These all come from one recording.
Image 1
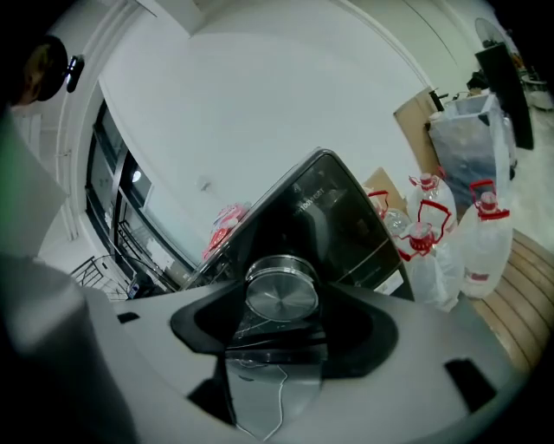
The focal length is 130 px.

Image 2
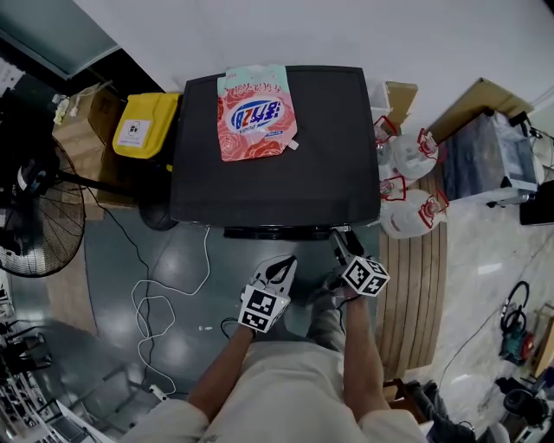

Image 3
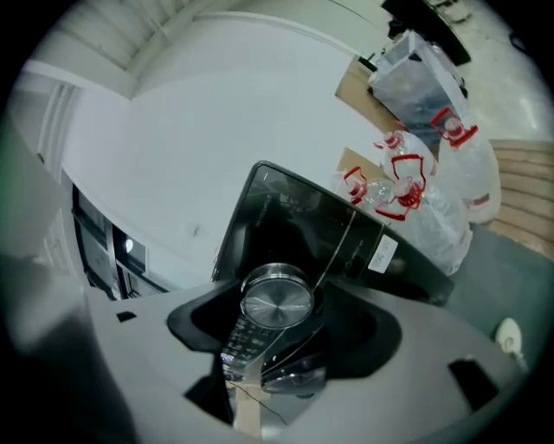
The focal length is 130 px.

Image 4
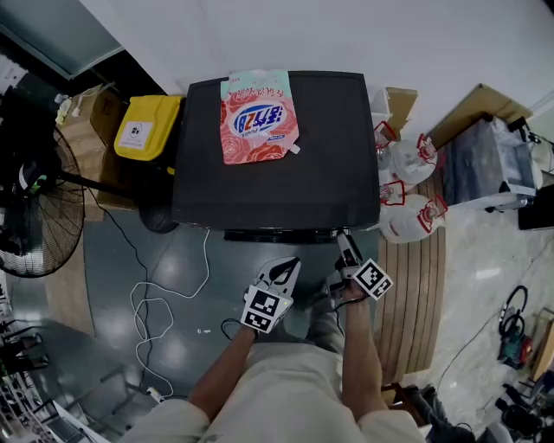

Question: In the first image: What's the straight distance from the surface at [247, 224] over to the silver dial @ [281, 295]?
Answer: The real-world distance between the surface at [247, 224] and the silver dial @ [281, 295] is approximately 2.5 in.

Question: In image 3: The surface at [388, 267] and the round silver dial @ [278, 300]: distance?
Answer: Going straight from the surface at [388, 267] to the round silver dial @ [278, 300] covers 5.0 in.

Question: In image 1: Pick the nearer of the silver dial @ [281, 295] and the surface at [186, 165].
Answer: Weighing the silver dial @ [281, 295] against the surface at [186, 165] for camera distance, the nearer is the silver dial @ [281, 295].

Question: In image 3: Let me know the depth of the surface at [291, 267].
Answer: The z-distance from the camera to the surface at [291, 267] is 4.2 in.

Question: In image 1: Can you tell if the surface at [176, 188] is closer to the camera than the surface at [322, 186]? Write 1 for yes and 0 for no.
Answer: 0

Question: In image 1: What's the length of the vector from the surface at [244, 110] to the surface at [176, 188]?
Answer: The segment joining the surface at [244, 110] and the surface at [176, 188] has a length of 31.0 in.

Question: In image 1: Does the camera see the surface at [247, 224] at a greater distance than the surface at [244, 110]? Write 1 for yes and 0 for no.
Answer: 0

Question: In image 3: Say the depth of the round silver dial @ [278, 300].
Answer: Looking through the camera, the round silver dial @ [278, 300] is about 3.7 in away.

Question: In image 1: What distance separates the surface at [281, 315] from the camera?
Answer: The distance between the lens and the surface at [281, 315] is 3.8 in.

